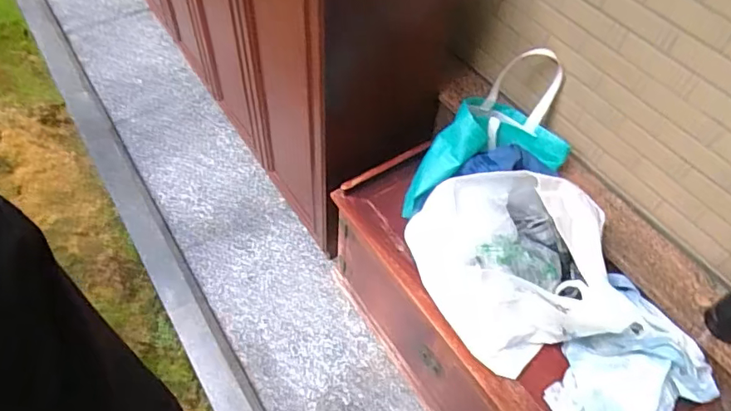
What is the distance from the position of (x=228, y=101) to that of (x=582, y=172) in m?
1.181

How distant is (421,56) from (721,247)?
30.64 inches

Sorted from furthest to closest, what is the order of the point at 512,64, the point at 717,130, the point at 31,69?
1. the point at 31,69
2. the point at 512,64
3. the point at 717,130

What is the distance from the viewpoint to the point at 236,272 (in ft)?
5.253

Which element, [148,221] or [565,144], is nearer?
[565,144]

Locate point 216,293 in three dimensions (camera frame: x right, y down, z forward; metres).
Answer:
(-0.450, 0.264, 1.552)

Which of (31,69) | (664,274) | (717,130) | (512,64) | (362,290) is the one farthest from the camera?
(31,69)

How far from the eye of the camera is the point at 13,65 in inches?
80.63

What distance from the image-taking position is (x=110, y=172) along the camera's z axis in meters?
1.775

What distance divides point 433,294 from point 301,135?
0.723 m

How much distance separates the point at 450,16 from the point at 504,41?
0.488 feet

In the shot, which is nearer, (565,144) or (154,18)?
(565,144)

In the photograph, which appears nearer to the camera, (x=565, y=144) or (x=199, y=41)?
(x=565, y=144)

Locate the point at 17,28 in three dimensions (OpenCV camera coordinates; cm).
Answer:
(-144.0, -73.3, 209.1)

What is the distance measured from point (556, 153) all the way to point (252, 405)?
992 millimetres

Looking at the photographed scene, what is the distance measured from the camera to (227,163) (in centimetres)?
183.3

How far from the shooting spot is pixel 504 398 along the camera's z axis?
3.209 ft

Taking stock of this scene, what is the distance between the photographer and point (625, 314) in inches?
31.86

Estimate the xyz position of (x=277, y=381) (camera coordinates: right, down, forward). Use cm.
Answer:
(-24.0, 48.0, 141.7)

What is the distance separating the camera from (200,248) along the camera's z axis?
163.1 centimetres

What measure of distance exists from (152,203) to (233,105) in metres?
0.424

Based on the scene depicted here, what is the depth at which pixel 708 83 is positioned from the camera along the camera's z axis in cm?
86.4

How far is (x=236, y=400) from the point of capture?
1.348 metres
